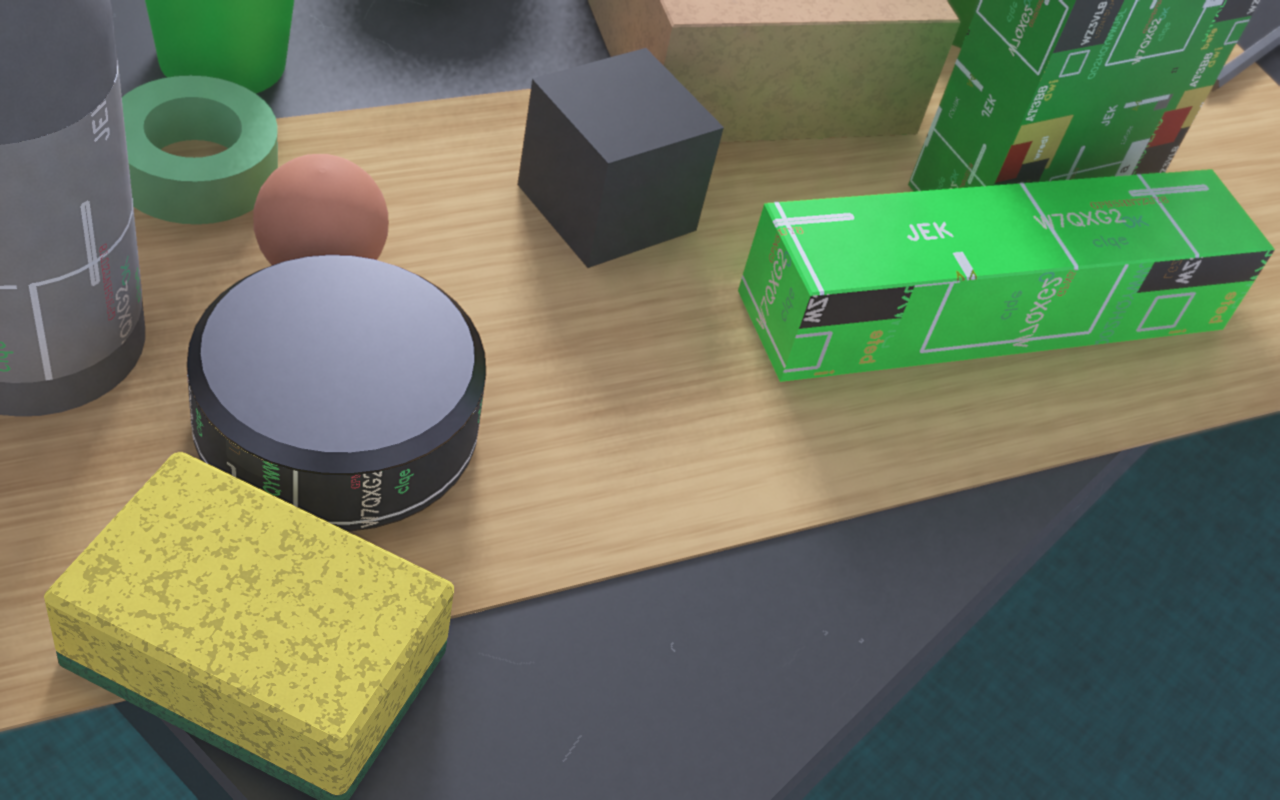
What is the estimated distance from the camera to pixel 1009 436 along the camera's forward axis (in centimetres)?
50.8

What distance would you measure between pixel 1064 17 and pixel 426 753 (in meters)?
0.305

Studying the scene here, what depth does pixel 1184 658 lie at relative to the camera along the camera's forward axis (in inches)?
62.40

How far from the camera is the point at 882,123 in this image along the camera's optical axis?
600 mm

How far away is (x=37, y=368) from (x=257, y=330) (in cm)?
6.3

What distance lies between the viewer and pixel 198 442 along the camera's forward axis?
1.427ft

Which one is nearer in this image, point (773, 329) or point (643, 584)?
point (643, 584)

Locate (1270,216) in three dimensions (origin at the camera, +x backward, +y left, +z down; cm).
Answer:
(-61.4, -25.5, -7.4)

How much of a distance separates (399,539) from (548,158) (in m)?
0.155

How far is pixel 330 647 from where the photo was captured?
37.5 centimetres

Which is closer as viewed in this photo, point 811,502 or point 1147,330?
point 811,502

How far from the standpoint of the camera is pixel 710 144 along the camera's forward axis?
51.7cm

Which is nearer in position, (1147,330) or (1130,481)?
(1147,330)

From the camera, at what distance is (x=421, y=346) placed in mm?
442

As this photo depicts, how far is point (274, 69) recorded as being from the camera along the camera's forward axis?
56.0cm

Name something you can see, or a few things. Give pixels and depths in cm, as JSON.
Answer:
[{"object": "can", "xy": [338, 388], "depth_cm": 42.6}, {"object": "ball", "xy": [320, 211], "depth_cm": 46.8}]

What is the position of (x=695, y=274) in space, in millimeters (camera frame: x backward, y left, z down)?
(-534, -20, -44)

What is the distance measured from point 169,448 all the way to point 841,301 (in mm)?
210
